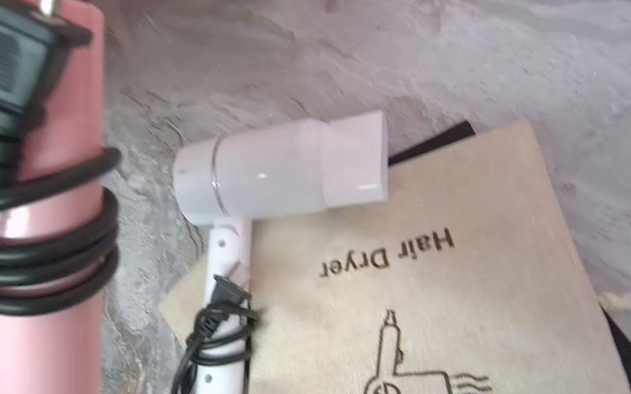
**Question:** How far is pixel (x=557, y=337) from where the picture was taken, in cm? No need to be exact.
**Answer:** 25 cm

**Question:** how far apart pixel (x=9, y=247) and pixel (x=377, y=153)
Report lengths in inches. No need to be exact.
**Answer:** 9 in

